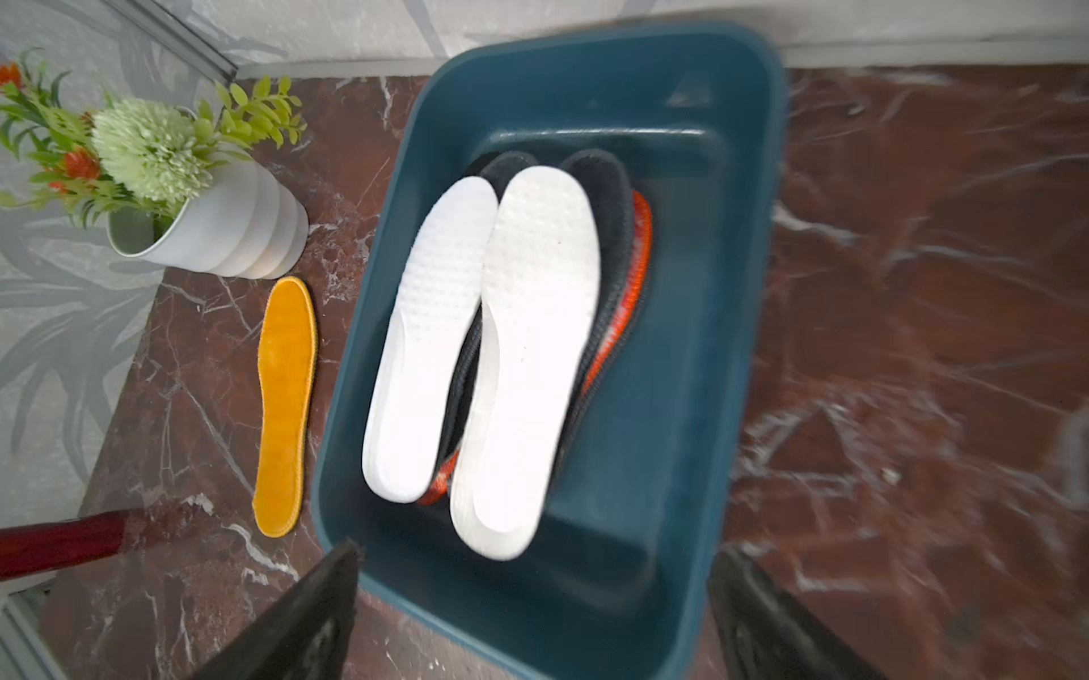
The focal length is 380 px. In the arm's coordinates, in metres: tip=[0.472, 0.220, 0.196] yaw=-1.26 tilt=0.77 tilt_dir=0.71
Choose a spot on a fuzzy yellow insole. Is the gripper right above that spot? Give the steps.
Fuzzy yellow insole: pixel (289, 334)
Where the gripper would land: (626, 484)
Error right in the picture ≈ -0.332 m
Error up in the picture ≈ 0.122 m
Picture right, in the arm's axes = (cos(yaw), sin(yaw)) = (cos(-1.26), sin(-1.26)) = (0.306, -0.952)
Picture up, in the arm's axes = (-sin(yaw), cos(yaw)) = (0.952, 0.306)
Move = error right × picture right + error up × picture up = -0.332 × (0.306, -0.952) + 0.122 × (0.952, 0.306) = (0.015, 0.353) m
New position = tip + move = (0.472, 0.220) + (0.015, 0.353) = (0.487, 0.573) m
Distance to move = √(0.015² + 0.353²) = 0.353 m
Lined up (within 0.02 m)? 0.353 ≥ 0.02, so no
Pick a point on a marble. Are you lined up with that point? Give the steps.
Marble: pixel (909, 508)
Where the gripper would land: (626, 484)
Error right in the picture ≈ 0.151 m
Error up in the picture ≈ -0.007 m
Picture right, in the arm's axes = (cos(yaw), sin(yaw)) = (cos(-1.26), sin(-1.26)) = (0.306, -0.952)
Picture up, in the arm's axes = (-sin(yaw), cos(yaw)) = (0.952, 0.306)
Move = error right × picture right + error up × picture up = 0.151 × (0.306, -0.952) + (-0.007) × (0.952, 0.306) = (0.040, -0.146) m
New position = tip + move = (0.472, 0.220) + (0.040, -0.146) = (0.512, 0.074) m
Distance to move = √(0.040² + (-0.146)²) = 0.151 m
Lined up (within 0.02 m)? 0.151 ≥ 0.02, so no
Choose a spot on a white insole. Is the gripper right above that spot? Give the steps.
White insole: pixel (437, 301)
Where the gripper would land: (626, 484)
Error right in the picture ≈ -0.125 m
Error up in the picture ≈ 0.119 m
Picture right, in the arm's axes = (cos(yaw), sin(yaw)) = (cos(-1.26), sin(-1.26)) = (0.306, -0.952)
Picture up, in the arm's axes = (-sin(yaw), cos(yaw)) = (0.952, 0.306)
Move = error right × picture right + error up × picture up = -0.125 × (0.306, -0.952) + 0.119 × (0.952, 0.306) = (0.075, 0.155) m
New position = tip + move = (0.472, 0.220) + (0.075, 0.155) = (0.547, 0.375) m
Distance to move = √(0.075² + 0.155²) = 0.172 m
Lined up (within 0.02 m)? 0.172 ≥ 0.02, so no
